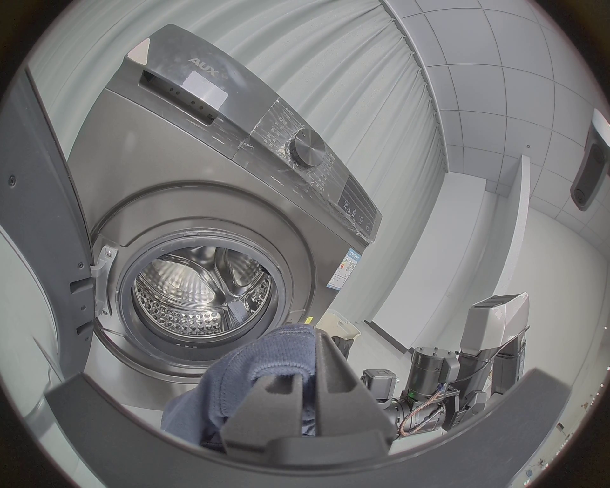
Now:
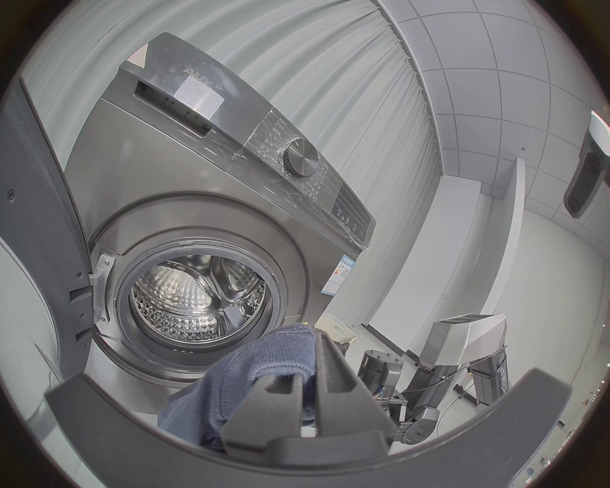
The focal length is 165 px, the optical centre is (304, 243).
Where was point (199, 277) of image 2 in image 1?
[203, 272]
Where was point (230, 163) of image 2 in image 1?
[236, 151]
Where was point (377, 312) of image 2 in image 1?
[381, 309]
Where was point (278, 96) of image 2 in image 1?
[282, 89]
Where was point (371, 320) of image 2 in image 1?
[374, 317]
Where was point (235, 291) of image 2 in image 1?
[240, 286]
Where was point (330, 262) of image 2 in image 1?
[336, 256]
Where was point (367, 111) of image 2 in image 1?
[371, 107]
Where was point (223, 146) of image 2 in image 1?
[230, 134]
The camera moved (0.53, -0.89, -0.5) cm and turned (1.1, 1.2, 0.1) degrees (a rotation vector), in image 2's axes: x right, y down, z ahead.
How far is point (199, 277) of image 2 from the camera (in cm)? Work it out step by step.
Same point in image 1: (203, 272)
Lens distortion: too large to triangulate
Depth by eye ≈ 49.8 cm
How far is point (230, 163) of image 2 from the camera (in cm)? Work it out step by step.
Same point in image 1: (236, 151)
Lens distortion: too large to triangulate
Depth by eye ≈ 19.3 cm
